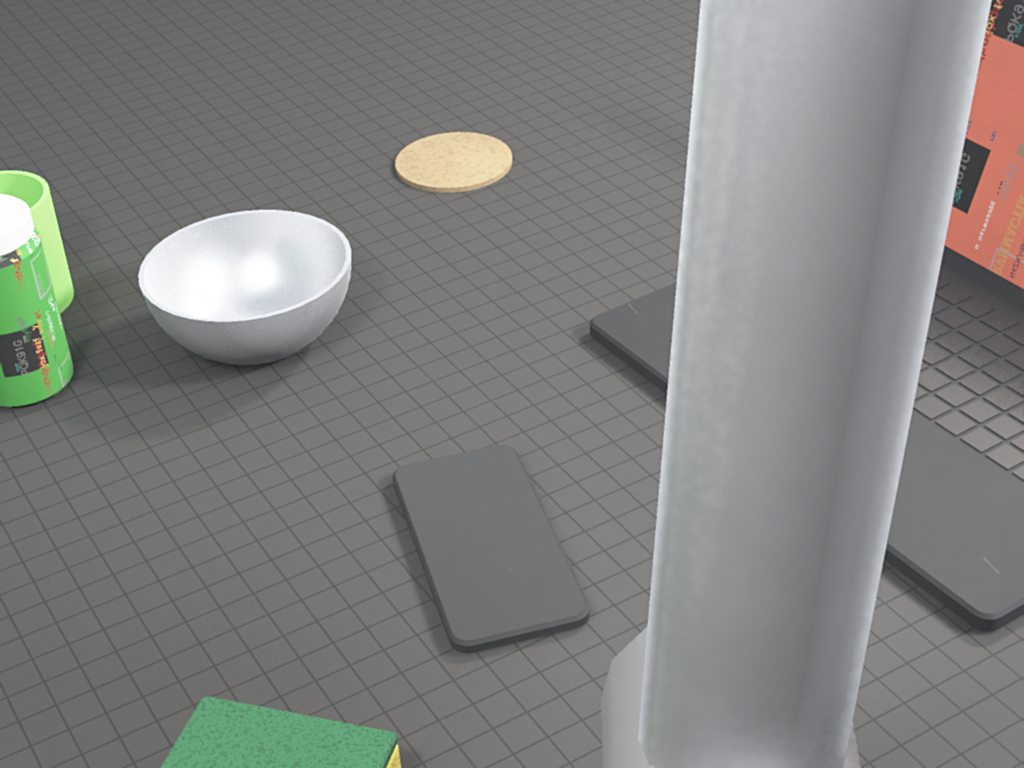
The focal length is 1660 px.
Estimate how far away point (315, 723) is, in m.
0.75
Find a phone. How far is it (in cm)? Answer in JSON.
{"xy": [488, 549], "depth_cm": 87.4}
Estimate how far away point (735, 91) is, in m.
0.43
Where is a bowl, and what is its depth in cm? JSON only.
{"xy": [248, 284], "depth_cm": 109.2}
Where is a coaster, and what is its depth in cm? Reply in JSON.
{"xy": [453, 162], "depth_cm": 123.5}
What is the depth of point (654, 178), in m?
1.21
